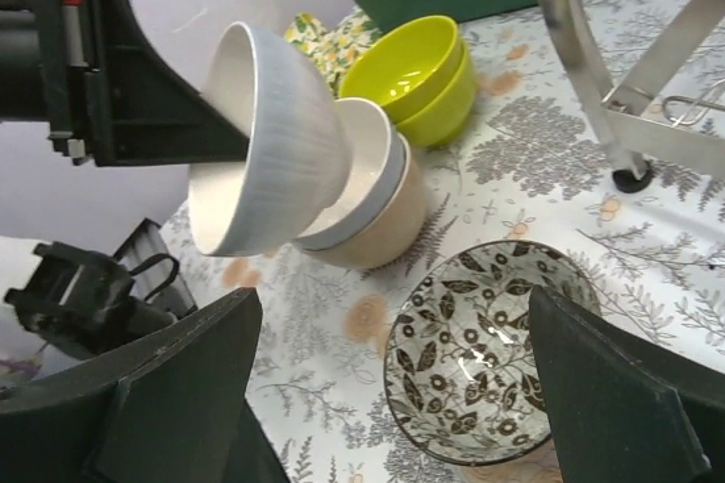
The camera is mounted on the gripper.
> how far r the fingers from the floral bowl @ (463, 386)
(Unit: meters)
0.163
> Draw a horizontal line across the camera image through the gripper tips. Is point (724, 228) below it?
no
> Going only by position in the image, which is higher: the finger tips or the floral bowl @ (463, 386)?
the finger tips
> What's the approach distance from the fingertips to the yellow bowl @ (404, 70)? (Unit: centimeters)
33.5
